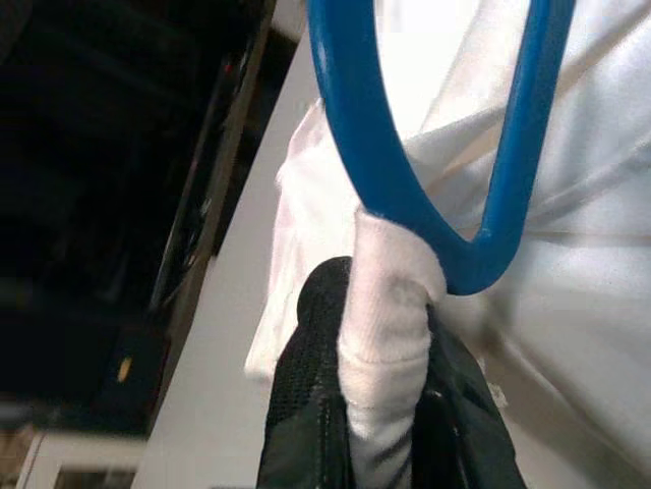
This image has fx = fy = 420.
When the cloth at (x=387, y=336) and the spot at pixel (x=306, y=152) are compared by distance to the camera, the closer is the cloth at (x=387, y=336).
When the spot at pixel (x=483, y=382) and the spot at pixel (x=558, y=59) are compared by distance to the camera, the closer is the spot at pixel (x=483, y=382).
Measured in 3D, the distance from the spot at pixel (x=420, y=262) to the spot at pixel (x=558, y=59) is 7 cm.
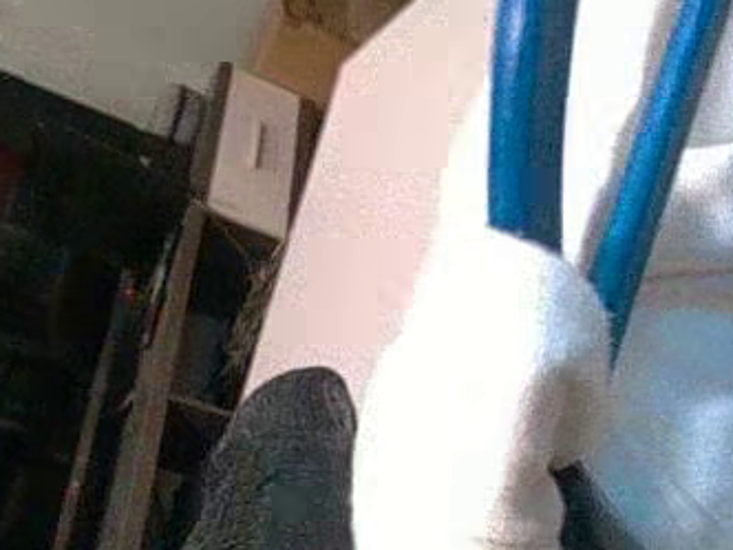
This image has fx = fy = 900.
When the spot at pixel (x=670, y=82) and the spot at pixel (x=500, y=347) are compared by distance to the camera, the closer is the spot at pixel (x=500, y=347).
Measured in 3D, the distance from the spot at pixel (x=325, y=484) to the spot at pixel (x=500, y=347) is 2 cm.
